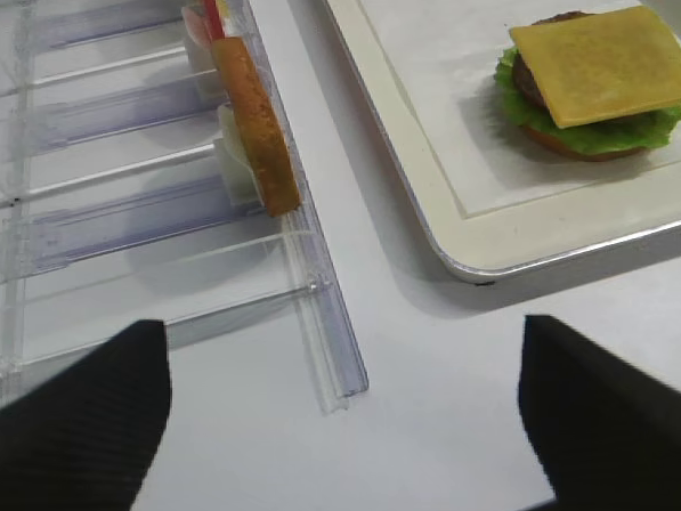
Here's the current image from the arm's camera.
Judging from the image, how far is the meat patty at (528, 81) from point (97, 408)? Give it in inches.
~12.6 inches
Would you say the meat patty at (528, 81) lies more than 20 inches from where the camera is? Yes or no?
no
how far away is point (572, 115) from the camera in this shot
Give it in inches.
~12.2 inches
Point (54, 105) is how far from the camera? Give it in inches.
~15.8 inches
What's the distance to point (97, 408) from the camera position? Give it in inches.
~3.6 inches
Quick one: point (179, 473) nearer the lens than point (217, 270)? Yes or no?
yes
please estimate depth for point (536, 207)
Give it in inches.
~13.0 inches
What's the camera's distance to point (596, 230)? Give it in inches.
~12.5 inches
